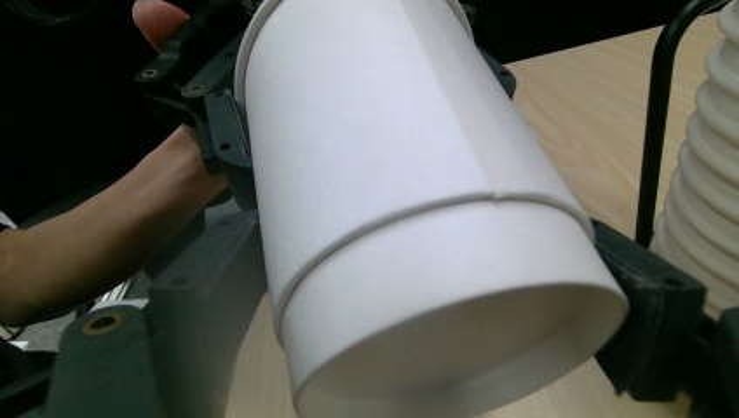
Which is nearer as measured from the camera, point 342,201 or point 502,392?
point 342,201

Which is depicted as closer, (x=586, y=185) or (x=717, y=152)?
(x=717, y=152)

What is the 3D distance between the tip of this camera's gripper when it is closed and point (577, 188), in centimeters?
20.0

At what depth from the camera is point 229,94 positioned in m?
0.119

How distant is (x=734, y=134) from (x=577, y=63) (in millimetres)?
364

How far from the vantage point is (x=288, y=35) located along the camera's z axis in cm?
8.6

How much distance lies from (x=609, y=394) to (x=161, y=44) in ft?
0.737

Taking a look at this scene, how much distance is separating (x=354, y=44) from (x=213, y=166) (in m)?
0.059

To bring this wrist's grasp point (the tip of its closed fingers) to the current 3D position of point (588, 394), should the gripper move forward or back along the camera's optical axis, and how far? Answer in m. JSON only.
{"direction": "forward", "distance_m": 0.045}

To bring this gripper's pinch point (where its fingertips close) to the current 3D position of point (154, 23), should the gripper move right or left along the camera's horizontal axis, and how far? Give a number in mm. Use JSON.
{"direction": "left", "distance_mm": 88}

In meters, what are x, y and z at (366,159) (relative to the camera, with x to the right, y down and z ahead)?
(0.000, -0.008, 0.063)

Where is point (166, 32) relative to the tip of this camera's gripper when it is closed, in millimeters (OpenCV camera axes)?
(-85, -73, 29)

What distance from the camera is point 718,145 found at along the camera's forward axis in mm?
118

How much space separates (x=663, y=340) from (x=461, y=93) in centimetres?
5.3

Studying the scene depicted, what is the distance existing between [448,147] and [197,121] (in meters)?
0.095

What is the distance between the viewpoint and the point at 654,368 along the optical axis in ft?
0.206

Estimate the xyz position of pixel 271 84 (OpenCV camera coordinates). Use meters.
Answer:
(-0.022, -0.028, 0.084)

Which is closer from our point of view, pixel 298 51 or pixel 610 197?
pixel 298 51

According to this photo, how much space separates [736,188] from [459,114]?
110 mm

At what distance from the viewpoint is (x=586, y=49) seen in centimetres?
44.4

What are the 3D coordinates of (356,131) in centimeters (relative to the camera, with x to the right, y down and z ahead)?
(-0.2, -1.3, 6.6)

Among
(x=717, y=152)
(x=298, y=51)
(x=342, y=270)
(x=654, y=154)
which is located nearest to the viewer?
(x=342, y=270)

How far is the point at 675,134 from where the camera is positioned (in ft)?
0.911

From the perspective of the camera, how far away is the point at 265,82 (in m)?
0.087

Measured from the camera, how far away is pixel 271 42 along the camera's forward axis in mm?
90

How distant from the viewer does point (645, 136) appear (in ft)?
0.502

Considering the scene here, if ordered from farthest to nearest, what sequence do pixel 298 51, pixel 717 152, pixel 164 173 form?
1. pixel 164 173
2. pixel 717 152
3. pixel 298 51
